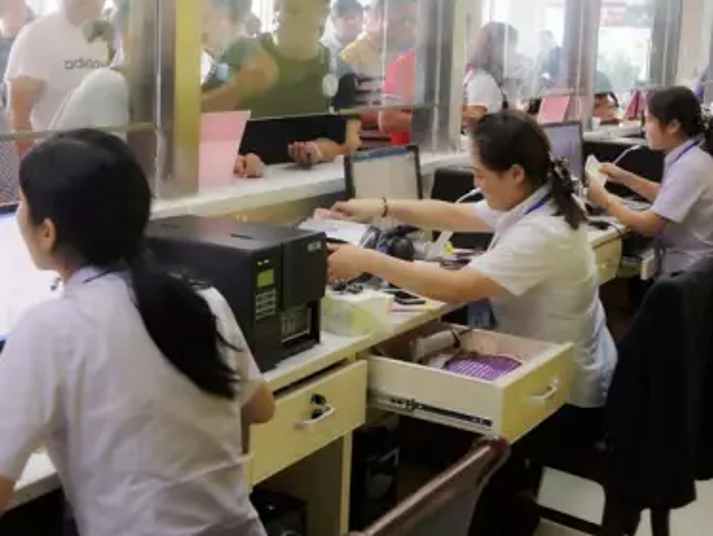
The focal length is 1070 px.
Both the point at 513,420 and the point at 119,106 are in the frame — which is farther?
the point at 119,106

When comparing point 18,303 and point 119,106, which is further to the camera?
point 119,106

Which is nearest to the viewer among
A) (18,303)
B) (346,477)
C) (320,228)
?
(18,303)

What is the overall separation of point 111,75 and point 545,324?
1246 mm

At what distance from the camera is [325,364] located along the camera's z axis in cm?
216

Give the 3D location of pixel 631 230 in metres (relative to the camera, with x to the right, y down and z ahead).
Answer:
(0.99, -0.14, 3.93)

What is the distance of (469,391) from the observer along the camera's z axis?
2.23 metres

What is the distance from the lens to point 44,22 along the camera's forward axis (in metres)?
2.46

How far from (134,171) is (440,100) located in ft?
8.91

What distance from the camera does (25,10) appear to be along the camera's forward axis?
238cm

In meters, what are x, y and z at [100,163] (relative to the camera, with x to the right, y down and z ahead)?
(-0.33, -0.14, 1.37)

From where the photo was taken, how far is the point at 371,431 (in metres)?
2.68

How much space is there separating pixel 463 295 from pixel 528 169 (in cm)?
34

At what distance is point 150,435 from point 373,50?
8.51ft

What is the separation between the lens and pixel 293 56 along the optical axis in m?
3.32

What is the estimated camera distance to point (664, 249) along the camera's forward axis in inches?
159

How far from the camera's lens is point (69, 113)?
2.56 metres

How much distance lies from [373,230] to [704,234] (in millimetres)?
1619

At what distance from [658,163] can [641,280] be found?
0.58 metres

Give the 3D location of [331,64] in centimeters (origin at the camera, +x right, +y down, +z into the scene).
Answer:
(-8, -67, 349)

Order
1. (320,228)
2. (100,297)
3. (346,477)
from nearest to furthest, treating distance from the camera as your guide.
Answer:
1. (100,297)
2. (346,477)
3. (320,228)

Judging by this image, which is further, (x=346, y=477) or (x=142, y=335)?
(x=346, y=477)

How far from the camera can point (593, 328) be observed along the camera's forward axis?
107 inches
